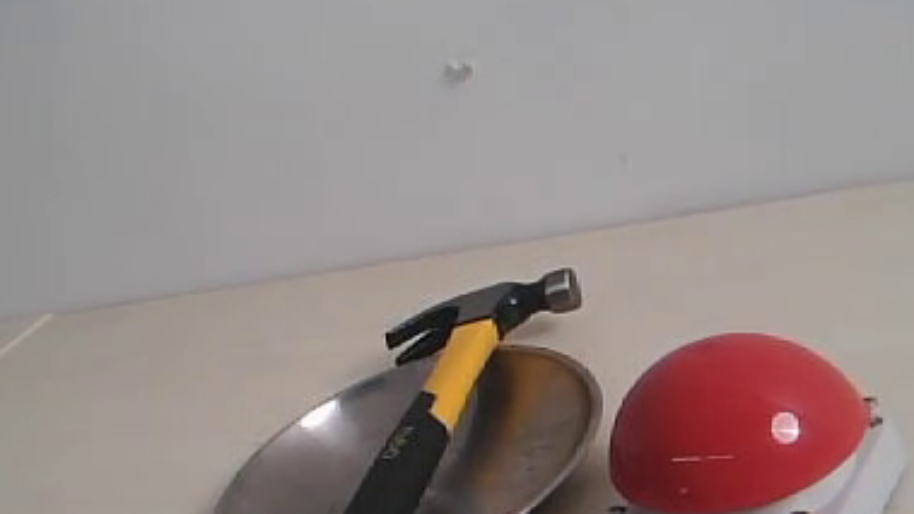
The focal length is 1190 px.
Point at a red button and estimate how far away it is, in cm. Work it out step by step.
Pixel: (736, 421)
Edges: (616, 424), (866, 424)
Size in the image = 866 - 616 = 250 px
True size: about 8.6 cm
Distance = focal length * true size / size in the image = 1190 * 8.6 / 250 = 40.9 cm
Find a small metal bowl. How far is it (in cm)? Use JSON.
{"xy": [529, 428], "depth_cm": 58.1}
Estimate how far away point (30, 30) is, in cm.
91.6
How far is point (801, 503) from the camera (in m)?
0.401
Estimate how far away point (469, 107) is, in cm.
77.7
